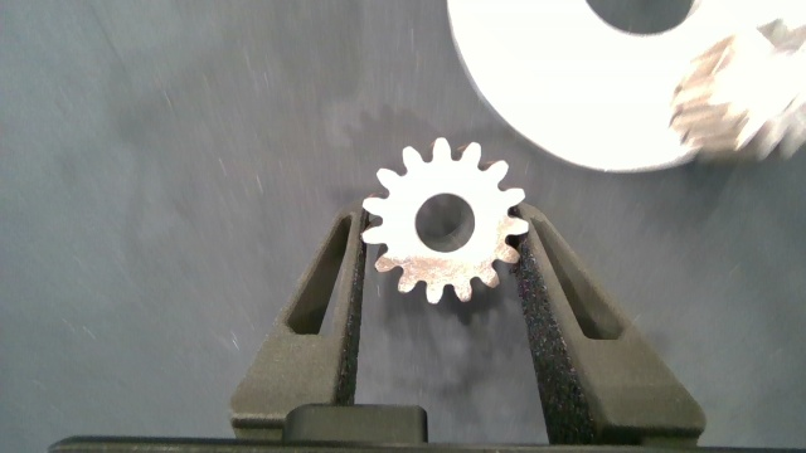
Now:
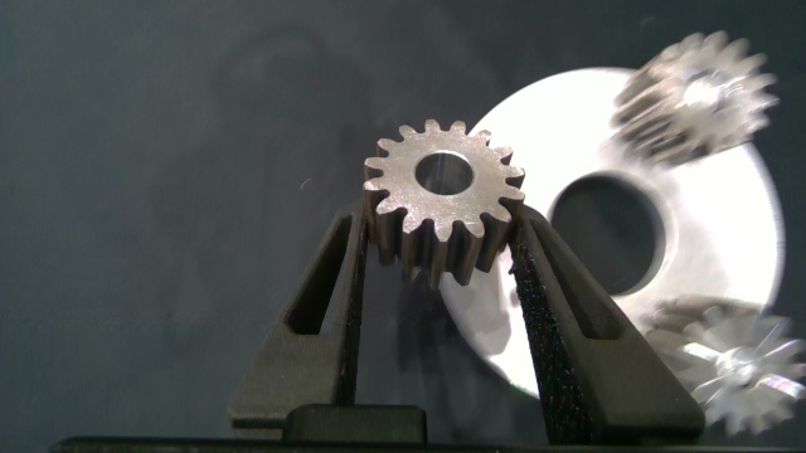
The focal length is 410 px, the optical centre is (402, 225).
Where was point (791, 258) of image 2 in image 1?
out of view
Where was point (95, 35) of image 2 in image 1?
out of view
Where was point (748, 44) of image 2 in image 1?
out of view
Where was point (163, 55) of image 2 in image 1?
out of view
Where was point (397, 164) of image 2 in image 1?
moved
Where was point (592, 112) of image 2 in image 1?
out of view
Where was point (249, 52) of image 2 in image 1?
out of view
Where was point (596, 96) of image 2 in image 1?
out of view
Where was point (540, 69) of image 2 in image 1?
out of view
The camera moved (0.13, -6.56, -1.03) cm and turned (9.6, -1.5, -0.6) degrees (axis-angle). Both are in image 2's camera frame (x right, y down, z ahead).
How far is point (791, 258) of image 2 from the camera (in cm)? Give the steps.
Match in image 1: out of view, so can't triangulate
Estimated depth ≈ 17.4 cm
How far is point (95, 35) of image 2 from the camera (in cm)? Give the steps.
Match in image 1: out of view, so can't triangulate
Estimated depth ≈ 18.5 cm
